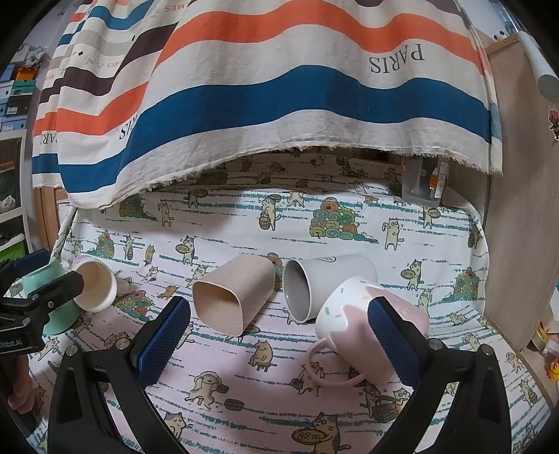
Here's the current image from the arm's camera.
Q1. From where this photo was taken, how far away is the spot at pixel (449, 171)?
1. 35 cm
2. 50 cm
A1. 1.

Q2. From where this photo was taken, how far away is the spot at pixel (282, 224)?
1. 55 cm
2. 20 cm
3. 12 cm
4. 33 cm
A2. 4.

Q3. From where this photo was taken, how far away is the spot at pixel (268, 116)?
1. 64 cm
2. 17 cm
3. 26 cm
4. 41 cm
A3. 3.

Q4. From where this photo was taken, how far away is the spot at pixel (443, 228)?
1. 29 cm
2. 19 cm
A4. 1.

Q5. From where this photo was taken, how far away is the spot at pixel (322, 343)?
1. 12 cm
2. 7 cm
3. 19 cm
A5. 3.

Q6. From where this photo was taken, how far away is the spot at pixel (162, 198)?
1. 35 cm
2. 74 cm
A6. 1.

